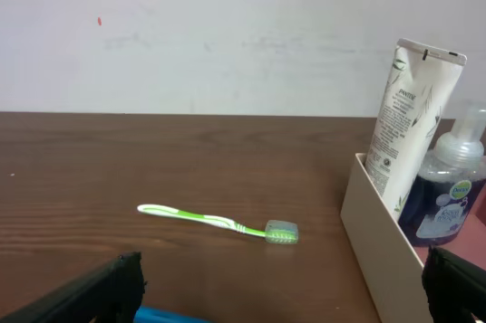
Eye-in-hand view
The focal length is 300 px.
Suppose the white tube were carried across to the other side of the gripper. Would the gripper then be to the right of it, as the camera sees it?

yes

Someone sharing the camera's viewpoint is told to glance toward the bottle @ (453, 172). With 12 o'clock straight ahead, should they glance nearer 3 o'clock or 9 o'clock?

3 o'clock

Seen from the wrist camera, if the arm fetches the white tube and brings it back to the gripper's starting point, is the trip out a move to the left?

no

